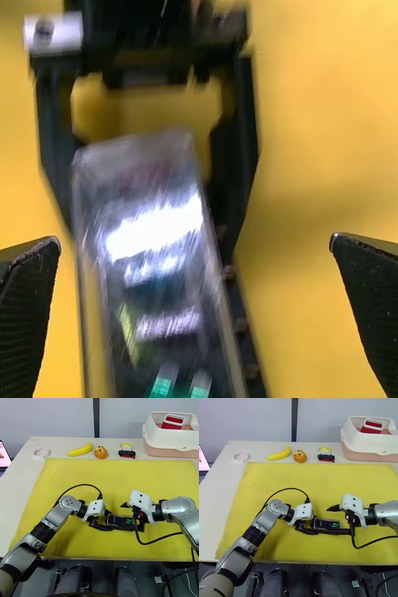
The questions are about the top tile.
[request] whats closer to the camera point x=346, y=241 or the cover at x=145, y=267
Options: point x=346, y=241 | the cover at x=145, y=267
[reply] point x=346, y=241
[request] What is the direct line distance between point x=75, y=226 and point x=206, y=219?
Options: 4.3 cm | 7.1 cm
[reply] 4.3 cm
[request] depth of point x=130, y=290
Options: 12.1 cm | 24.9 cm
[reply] 12.1 cm
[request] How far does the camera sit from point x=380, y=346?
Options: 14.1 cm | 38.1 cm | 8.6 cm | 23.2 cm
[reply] 8.6 cm
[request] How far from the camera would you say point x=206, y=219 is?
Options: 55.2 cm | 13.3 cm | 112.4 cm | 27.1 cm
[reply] 13.3 cm
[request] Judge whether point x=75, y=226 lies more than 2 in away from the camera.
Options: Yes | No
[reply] Yes
